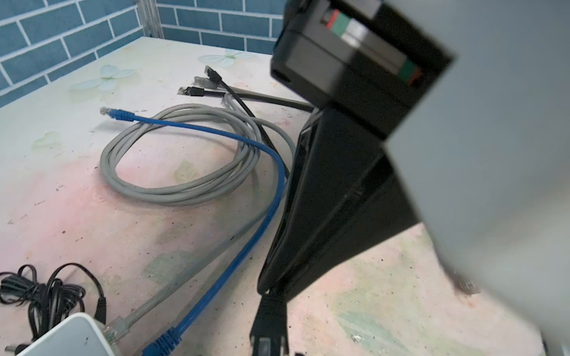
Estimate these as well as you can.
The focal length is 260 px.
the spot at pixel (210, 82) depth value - 46.2 cm.
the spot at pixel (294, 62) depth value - 8.7 cm.
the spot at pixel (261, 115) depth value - 41.2 cm.
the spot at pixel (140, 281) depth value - 20.4 cm.
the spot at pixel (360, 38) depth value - 8.8 cm.
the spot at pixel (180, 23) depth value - 68.4 cm.
